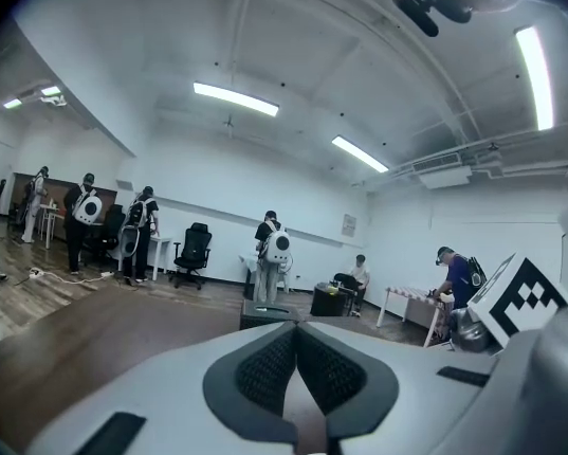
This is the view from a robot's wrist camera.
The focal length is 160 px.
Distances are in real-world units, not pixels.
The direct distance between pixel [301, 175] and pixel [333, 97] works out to 1.94 metres.
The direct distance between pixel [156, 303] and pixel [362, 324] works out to 1.03 metres.
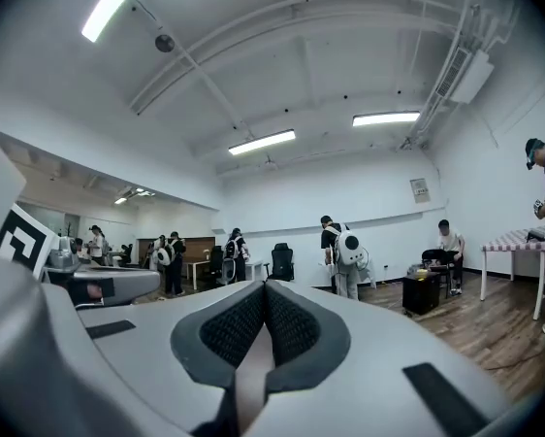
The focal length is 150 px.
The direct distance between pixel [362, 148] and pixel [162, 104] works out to 4.44 metres.
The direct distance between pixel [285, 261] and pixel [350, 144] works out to 3.29 metres.
